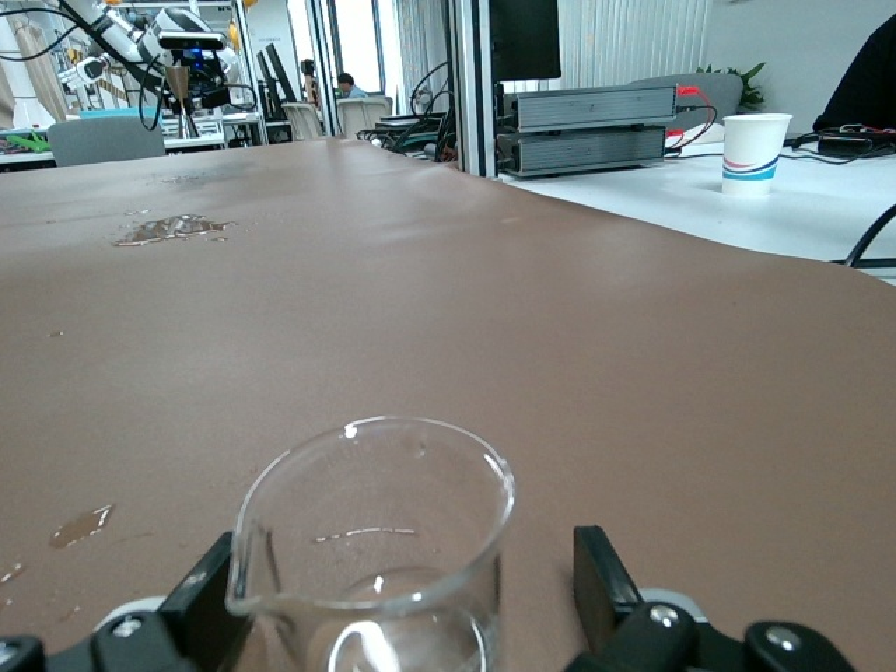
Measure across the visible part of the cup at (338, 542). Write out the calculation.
Physical span: about 7.5 cm
Edge pixels: (234, 533), (499, 557)
Span in the image = sqrt((499 - 234)^2 + (557 - 533)^2) = 266 px
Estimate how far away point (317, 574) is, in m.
0.162
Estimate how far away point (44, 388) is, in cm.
28.3
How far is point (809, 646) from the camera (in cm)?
9.2
